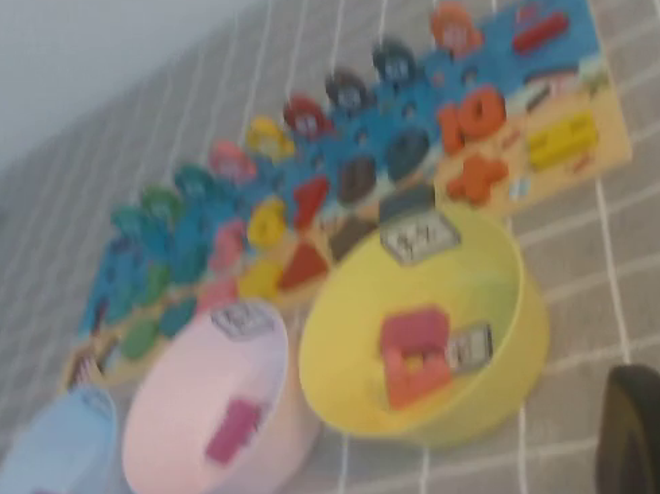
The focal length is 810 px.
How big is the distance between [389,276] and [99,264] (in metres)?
0.393

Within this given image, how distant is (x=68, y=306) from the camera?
72.0 cm

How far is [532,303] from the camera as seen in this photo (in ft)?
1.071

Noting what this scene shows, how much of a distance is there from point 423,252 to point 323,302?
0.181ft

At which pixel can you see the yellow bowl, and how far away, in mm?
(508,339), 308 mm

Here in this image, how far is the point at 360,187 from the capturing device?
503 millimetres

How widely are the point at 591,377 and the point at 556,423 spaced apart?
0.023 m

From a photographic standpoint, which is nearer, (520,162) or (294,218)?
(520,162)

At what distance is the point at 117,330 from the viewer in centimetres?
62.2

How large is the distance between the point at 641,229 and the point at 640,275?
24 mm

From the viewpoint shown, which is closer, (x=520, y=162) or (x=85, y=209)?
(x=520, y=162)

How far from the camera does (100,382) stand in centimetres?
59.7

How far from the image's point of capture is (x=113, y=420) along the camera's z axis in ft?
1.632

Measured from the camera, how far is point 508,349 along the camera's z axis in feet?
1.021

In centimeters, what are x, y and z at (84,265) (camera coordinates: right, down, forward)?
(-22.3, 1.7, 74.7)

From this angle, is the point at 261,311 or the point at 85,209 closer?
the point at 261,311

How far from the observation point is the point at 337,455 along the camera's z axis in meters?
0.398

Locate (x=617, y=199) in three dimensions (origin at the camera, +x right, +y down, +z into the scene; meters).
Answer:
(0.132, -0.022, 0.372)
